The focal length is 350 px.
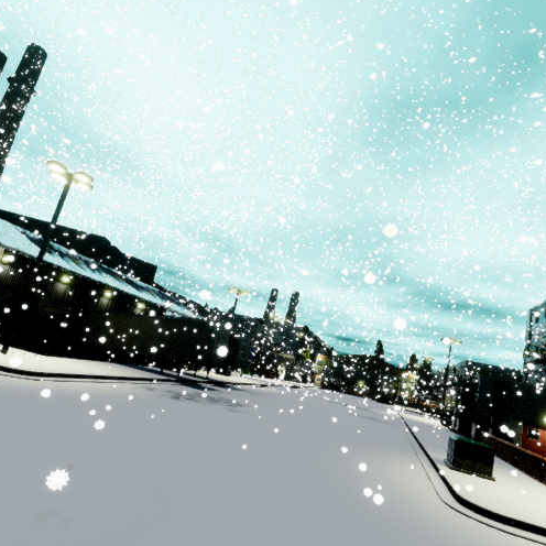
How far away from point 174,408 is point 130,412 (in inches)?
103

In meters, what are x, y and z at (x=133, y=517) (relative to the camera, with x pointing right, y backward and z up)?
(-1.98, -4.88, -3.51)

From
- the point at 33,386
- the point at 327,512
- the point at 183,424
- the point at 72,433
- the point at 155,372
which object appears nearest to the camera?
the point at 327,512

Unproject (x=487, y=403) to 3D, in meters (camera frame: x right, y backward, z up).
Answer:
(15.60, -24.59, -9.63)

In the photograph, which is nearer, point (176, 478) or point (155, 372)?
point (176, 478)

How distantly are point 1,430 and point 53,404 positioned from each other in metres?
3.37

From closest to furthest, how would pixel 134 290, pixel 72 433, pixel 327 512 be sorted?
pixel 327 512 < pixel 72 433 < pixel 134 290

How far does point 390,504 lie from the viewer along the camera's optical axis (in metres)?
7.79

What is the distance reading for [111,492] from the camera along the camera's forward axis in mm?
5536

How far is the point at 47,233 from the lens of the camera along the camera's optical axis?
746 inches

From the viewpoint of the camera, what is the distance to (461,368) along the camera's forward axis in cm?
6669

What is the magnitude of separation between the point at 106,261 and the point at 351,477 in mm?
31777

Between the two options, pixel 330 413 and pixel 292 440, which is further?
pixel 330 413

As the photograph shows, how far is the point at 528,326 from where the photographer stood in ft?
128

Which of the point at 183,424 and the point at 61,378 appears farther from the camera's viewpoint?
the point at 61,378

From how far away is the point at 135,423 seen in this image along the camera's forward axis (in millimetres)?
10364

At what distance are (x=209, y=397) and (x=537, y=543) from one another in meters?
15.7

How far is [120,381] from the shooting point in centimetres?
1804

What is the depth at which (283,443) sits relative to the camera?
39.4ft

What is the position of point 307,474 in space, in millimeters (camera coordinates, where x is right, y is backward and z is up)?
(898, -8780, -5273)

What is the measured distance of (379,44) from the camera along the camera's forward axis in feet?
17.7

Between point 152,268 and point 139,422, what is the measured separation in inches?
1298

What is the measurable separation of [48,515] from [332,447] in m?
10.7
